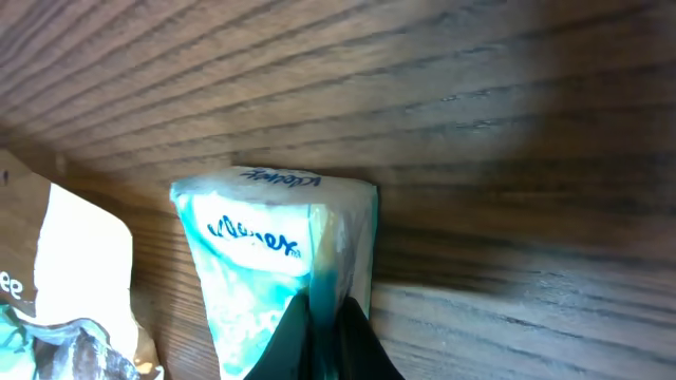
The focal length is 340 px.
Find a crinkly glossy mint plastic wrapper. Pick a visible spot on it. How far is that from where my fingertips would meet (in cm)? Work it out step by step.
Where the fingertips would meet: at (334, 313), depth ≈ 9.5 cm
Crinkly glossy mint plastic wrapper: at (280, 223), depth ≈ 7.7 cm
Ahead = object depth − fingertip depth = 7.7 − 9.5 = -1.8 cm
Right of the fingertips ≈ -1.2 cm
Down from the fingertips ≈ -2.7 cm
Total distance = √(ahead² + right² + down²) = √((-1.8)² + (-1.2)² + (-2.7)²) = 3.5 cm
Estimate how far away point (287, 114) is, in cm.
9.5
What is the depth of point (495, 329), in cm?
9.0
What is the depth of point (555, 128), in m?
0.068
